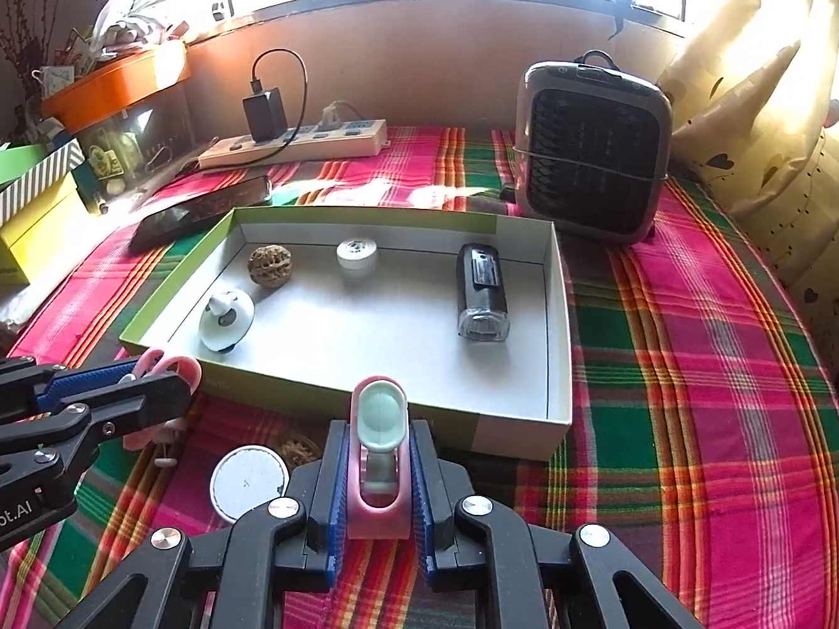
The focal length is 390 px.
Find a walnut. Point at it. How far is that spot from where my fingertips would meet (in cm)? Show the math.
Where the fingertips would meet: at (377, 441), depth ≈ 12.9 cm
Walnut: at (270, 264), depth ≈ 24.5 cm
Forward = object depth - fingertip depth = 24.5 - 12.9 = 11.6 cm
Right of the fingertips ≈ -6.9 cm
Down from the fingertips ≈ -8.3 cm
Total distance = sqrt(forward^2 + right^2 + down^2) = sqrt(11.6^2 + (-6.9)^2 + (-8.3)^2) = 15.8 cm
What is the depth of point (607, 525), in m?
0.131
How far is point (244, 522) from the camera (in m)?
0.072
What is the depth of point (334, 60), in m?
0.471
